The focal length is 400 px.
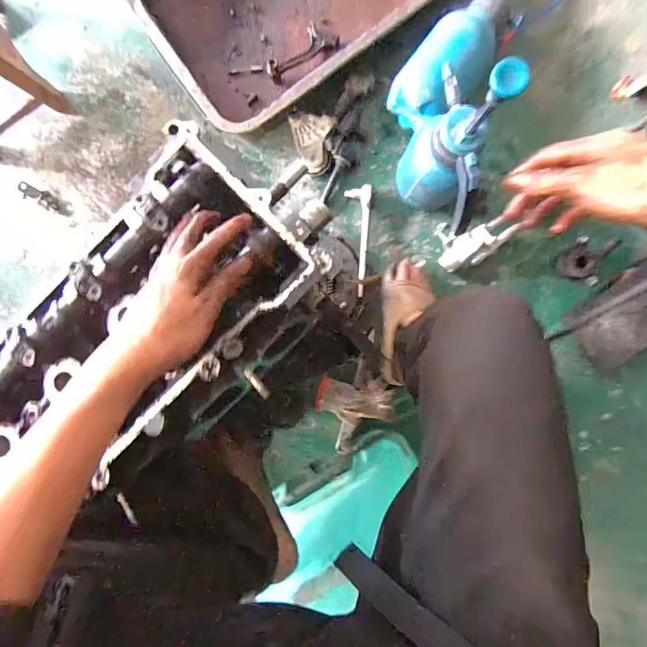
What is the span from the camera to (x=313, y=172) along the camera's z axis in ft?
2.911

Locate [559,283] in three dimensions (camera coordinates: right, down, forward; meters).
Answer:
(0.516, -0.087, 0.884)

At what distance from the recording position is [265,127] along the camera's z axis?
873mm

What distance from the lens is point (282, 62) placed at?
0.859 m

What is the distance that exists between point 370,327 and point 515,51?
69.0 centimetres

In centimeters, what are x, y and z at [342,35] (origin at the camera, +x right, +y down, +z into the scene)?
(4.2, -62.7, 88.0)

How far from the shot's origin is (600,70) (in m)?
0.854

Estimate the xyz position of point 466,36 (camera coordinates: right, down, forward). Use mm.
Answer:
(265, -531, 748)

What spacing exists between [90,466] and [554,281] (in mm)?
927

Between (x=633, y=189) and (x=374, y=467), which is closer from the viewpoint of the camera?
(x=633, y=189)

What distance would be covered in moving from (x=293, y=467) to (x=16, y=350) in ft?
2.152

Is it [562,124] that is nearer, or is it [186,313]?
[186,313]

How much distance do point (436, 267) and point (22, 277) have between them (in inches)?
36.98

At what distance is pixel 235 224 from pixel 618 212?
0.281 m

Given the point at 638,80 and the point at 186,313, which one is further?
the point at 638,80

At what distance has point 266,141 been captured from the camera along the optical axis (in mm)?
889

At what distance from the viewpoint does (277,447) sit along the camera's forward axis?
2.994 feet

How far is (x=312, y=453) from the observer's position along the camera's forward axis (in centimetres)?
92.8

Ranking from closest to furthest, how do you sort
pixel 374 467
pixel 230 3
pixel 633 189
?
pixel 633 189 → pixel 374 467 → pixel 230 3

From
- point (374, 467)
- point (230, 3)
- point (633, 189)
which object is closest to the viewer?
point (633, 189)

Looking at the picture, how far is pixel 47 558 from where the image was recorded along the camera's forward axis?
0.740ft

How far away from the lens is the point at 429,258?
0.900 metres
